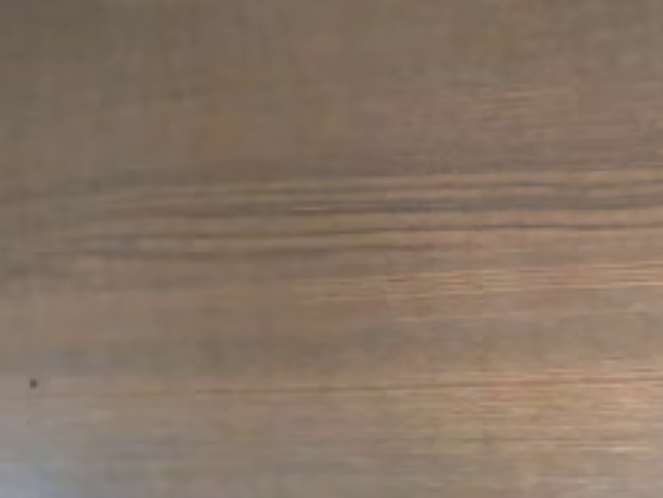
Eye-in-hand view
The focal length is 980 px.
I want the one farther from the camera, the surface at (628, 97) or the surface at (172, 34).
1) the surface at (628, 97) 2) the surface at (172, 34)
2)
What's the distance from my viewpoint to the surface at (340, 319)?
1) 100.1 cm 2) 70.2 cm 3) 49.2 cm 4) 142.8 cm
3)
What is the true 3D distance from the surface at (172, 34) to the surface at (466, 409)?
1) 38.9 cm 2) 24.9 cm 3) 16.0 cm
2)
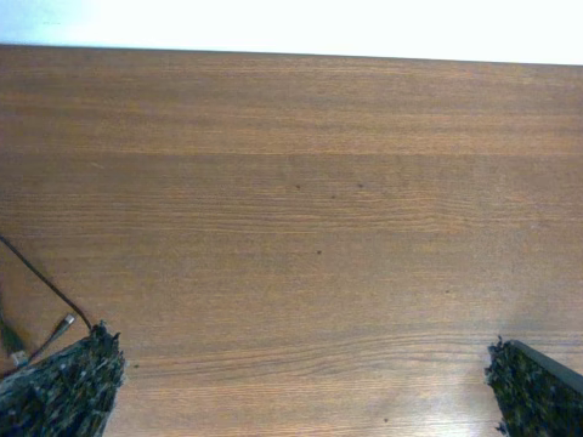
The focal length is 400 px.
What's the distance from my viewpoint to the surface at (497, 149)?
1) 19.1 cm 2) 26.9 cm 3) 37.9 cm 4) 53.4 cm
4)
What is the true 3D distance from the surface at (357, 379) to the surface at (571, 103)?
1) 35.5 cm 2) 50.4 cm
2)
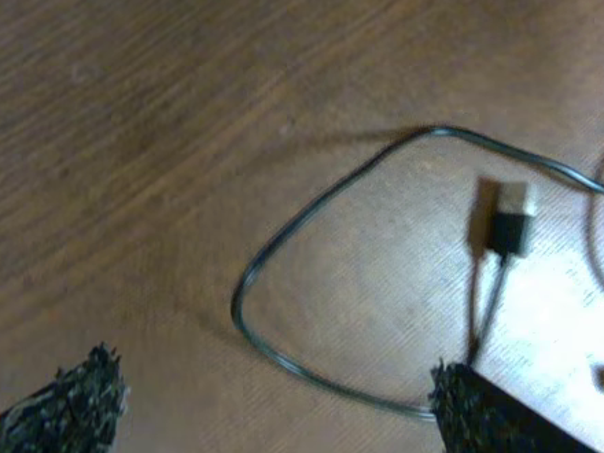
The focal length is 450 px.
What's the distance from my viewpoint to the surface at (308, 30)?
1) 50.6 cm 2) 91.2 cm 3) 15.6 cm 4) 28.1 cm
3)
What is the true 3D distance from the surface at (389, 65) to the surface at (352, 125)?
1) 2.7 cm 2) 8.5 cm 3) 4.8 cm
1)
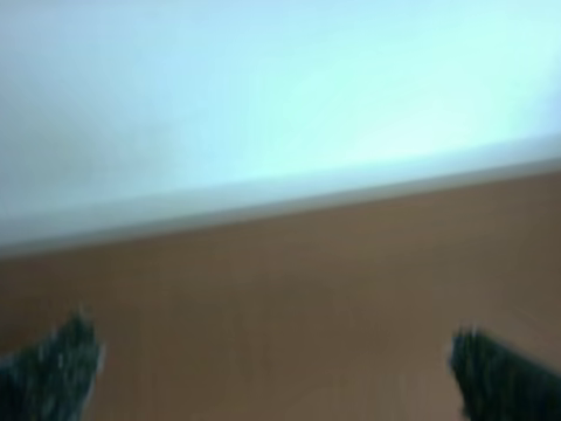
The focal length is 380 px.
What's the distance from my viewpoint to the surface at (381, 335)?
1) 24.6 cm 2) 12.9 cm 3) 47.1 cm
3)
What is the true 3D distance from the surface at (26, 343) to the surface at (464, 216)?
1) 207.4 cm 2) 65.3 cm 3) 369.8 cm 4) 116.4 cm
2)
